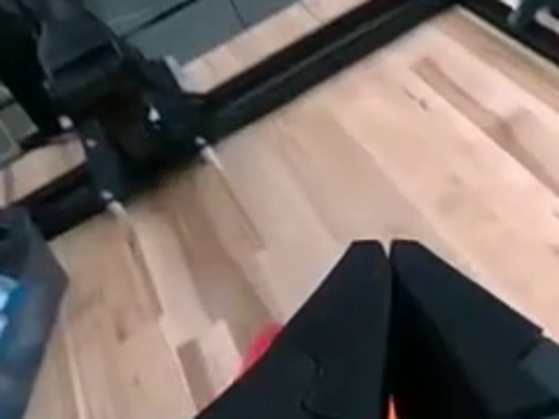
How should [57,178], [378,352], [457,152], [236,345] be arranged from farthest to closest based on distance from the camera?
[57,178], [457,152], [236,345], [378,352]

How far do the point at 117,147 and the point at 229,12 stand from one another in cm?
220.9

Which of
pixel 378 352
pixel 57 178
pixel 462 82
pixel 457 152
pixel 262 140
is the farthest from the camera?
pixel 57 178

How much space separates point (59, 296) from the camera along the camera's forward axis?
0.706 meters

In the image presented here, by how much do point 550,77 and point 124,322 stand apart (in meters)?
0.428

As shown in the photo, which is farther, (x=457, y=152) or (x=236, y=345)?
(x=457, y=152)

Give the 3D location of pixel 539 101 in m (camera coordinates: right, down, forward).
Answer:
(0.227, -0.095, 0.642)

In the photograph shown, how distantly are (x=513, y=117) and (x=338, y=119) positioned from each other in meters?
0.173

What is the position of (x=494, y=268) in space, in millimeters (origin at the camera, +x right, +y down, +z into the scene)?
(156, 42, 541)

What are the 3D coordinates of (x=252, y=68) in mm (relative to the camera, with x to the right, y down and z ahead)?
(-29, -156, 824)

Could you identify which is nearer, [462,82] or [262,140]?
[462,82]

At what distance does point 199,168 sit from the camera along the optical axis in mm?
770

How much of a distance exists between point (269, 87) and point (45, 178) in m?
0.280

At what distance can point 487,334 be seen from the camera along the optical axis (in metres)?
0.075

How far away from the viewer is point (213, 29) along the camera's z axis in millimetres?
2835

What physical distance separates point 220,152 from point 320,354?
711 millimetres

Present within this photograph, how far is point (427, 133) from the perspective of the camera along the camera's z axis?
670 mm

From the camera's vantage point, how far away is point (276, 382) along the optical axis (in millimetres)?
67

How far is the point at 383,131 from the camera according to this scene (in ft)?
2.280

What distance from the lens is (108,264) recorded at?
721 mm

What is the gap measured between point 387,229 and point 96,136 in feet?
1.220

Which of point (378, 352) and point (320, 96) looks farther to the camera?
point (320, 96)

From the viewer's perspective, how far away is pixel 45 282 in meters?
0.693
